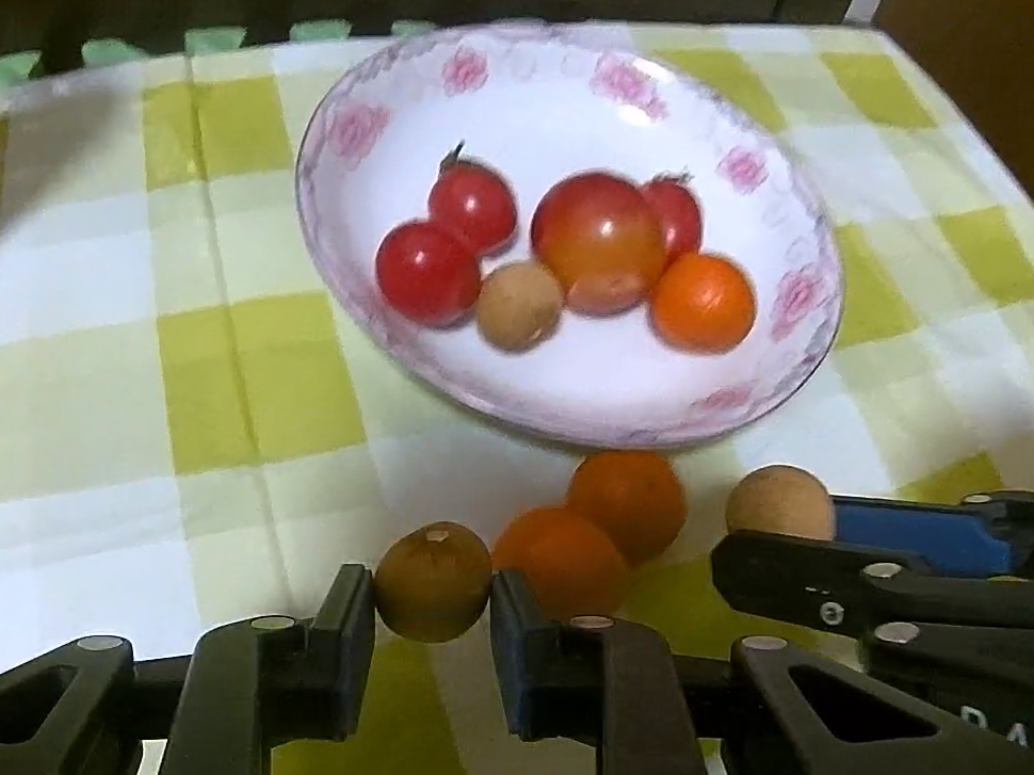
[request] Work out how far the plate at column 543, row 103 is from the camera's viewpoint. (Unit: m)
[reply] 0.290
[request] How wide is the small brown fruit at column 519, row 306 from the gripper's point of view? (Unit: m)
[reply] 0.027
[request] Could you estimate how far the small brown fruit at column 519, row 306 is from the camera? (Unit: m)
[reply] 0.221
